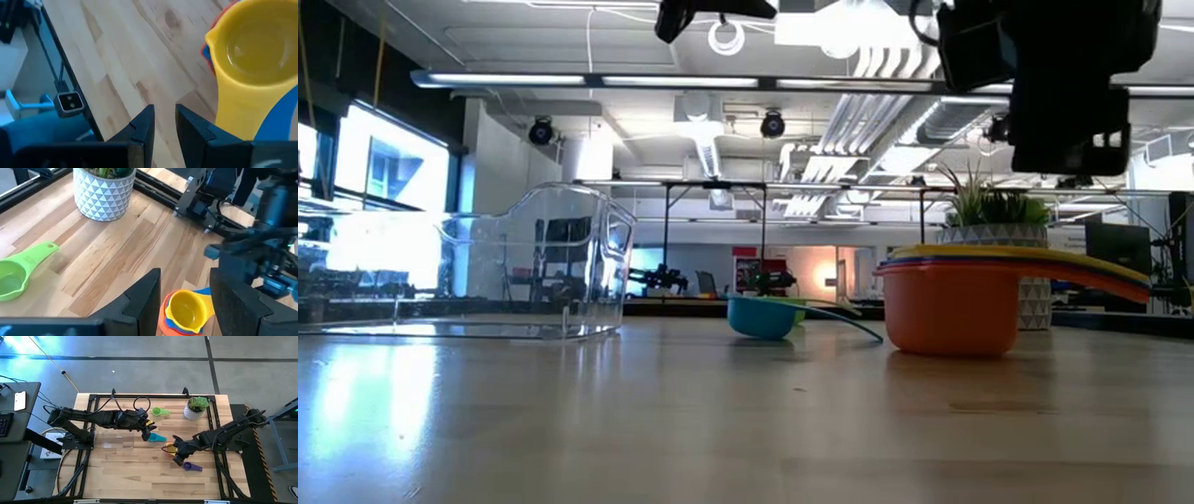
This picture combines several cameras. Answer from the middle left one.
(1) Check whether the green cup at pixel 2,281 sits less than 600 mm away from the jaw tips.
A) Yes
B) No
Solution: A
